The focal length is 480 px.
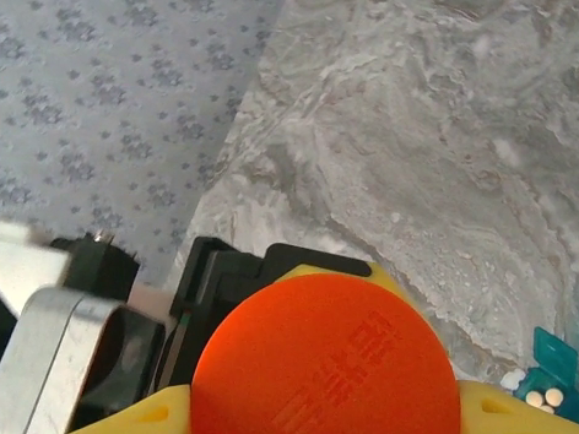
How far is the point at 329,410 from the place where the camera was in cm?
8.0

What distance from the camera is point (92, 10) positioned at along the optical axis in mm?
637

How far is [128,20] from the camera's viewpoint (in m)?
0.664

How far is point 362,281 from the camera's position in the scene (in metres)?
0.086

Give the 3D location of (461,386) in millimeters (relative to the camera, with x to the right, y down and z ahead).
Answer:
(32, 32, 86)

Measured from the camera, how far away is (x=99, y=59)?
0.661 metres

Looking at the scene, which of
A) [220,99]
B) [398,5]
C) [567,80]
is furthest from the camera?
[220,99]

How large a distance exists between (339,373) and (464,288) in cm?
32.3

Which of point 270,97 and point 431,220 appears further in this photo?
point 270,97

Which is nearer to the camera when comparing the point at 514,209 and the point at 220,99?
the point at 514,209

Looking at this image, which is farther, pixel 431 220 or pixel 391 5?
pixel 391 5

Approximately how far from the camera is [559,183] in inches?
13.44

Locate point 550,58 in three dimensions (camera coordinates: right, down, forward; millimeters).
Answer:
(209, -127, 374)

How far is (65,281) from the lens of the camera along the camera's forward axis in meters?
0.133

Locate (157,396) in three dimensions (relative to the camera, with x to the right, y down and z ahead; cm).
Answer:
(-2.4, 3.3, 8.7)

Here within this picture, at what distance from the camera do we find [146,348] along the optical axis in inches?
5.61

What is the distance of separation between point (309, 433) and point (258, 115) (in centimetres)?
62.4

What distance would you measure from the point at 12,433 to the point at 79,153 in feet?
2.070

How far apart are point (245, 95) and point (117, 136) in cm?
19.4

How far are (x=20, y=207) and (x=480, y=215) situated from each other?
0.589m

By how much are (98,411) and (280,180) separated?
0.482 m

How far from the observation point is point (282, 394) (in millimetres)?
82

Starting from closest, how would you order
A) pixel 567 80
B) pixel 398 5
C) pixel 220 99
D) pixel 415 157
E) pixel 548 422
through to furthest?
pixel 548 422 < pixel 567 80 < pixel 415 157 < pixel 398 5 < pixel 220 99
